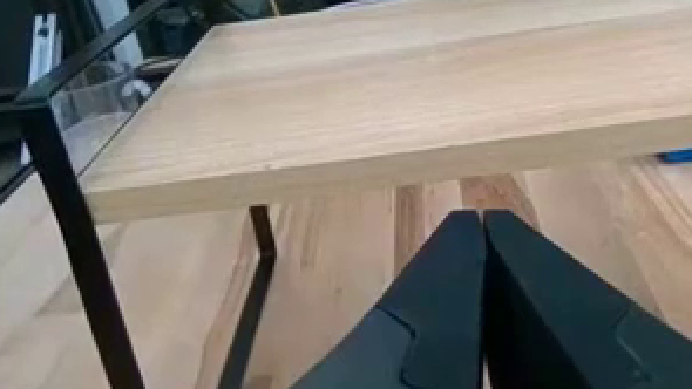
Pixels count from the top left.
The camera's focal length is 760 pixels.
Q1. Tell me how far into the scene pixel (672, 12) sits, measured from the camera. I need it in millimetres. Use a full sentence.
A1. In this image, the depth of pixel (672, 12) is roughly 309 mm.

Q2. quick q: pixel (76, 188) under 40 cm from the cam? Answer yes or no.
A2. yes

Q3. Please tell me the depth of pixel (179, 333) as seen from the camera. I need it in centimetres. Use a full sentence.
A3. Looking through the camera, pixel (179, 333) is about 43.1 cm away.

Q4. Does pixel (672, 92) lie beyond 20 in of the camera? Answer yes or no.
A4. no

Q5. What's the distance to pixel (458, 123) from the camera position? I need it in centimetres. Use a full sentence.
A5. Pixel (458, 123) appears at a camera distance of 24.3 cm.

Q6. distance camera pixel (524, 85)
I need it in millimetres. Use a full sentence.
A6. In camera coordinates, pixel (524, 85) has a depth of 263 mm.

